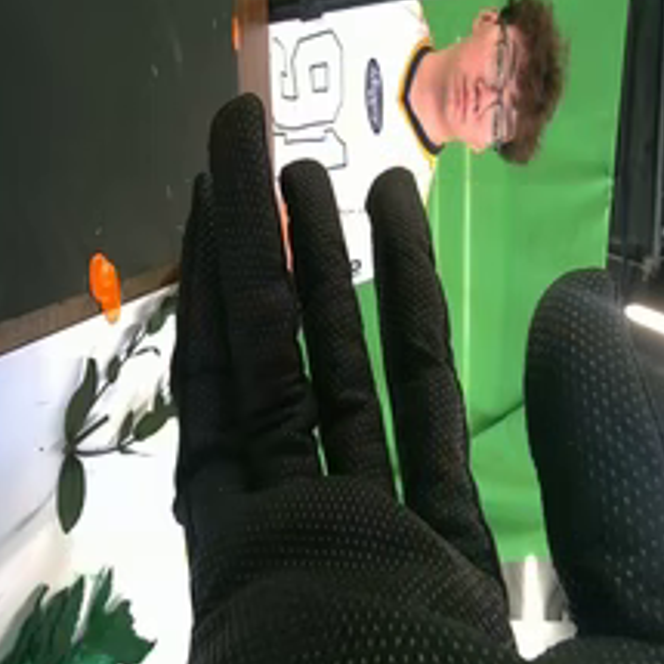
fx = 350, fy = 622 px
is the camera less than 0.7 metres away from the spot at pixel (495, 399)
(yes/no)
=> no
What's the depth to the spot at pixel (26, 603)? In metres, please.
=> 0.134 metres
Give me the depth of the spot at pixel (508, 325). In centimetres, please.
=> 121.4 centimetres
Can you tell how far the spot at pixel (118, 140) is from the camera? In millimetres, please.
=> 182 millimetres
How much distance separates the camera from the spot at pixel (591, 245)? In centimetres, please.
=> 117.5 centimetres
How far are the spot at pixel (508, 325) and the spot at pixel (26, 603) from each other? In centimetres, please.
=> 130.7 centimetres
